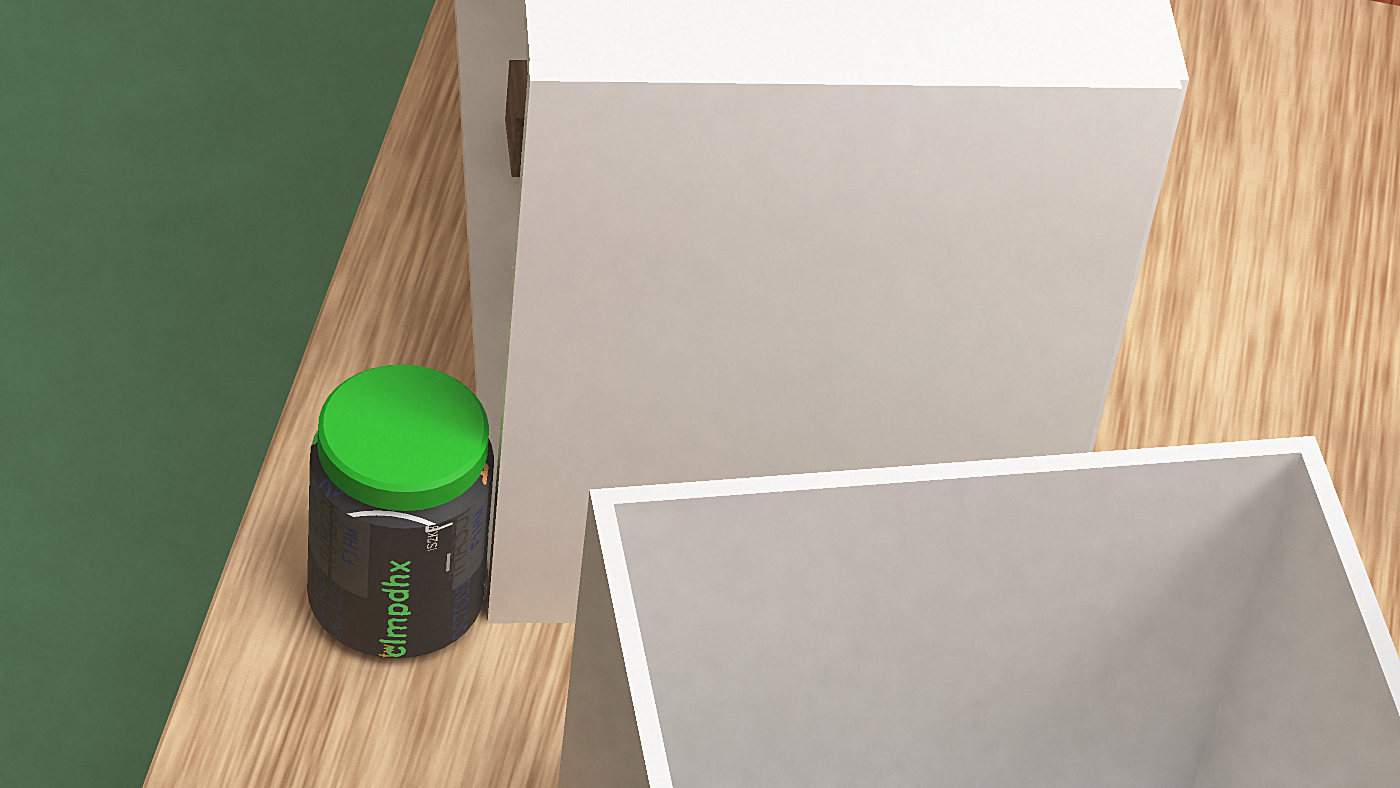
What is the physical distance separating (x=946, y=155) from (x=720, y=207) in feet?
0.273

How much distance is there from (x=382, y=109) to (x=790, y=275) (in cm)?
132.3

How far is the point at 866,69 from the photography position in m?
1.282

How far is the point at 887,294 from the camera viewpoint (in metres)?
1.358

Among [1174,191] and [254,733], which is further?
[1174,191]

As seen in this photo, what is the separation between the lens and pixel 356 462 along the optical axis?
1.394m

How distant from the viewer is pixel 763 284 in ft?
4.423

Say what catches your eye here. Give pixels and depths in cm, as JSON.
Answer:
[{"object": "jar", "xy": [399, 511], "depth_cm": 140.0}]

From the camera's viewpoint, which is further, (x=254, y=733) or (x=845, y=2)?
(x=254, y=733)

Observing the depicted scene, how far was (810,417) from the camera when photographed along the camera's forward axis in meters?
1.406

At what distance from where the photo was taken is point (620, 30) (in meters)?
1.285

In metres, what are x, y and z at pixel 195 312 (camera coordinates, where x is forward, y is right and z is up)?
(2.483, -0.342, 0.055)

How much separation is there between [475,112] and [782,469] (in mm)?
319

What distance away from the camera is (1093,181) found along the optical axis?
1.322 metres

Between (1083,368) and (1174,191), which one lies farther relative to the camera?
(1174,191)

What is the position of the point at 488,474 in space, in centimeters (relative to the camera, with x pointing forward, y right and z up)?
(142.1, -8.2, -3.1)

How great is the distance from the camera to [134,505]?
2364 millimetres

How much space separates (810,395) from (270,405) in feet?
3.566
